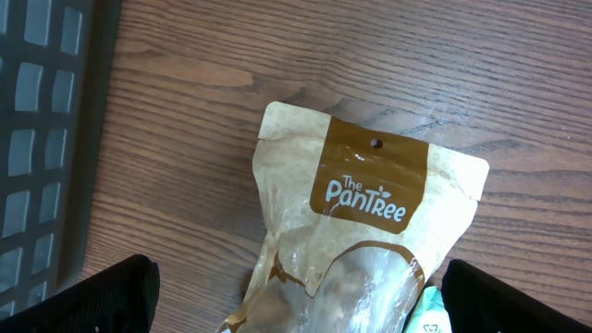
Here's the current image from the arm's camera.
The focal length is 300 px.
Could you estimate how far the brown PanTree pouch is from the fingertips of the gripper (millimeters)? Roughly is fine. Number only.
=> 100
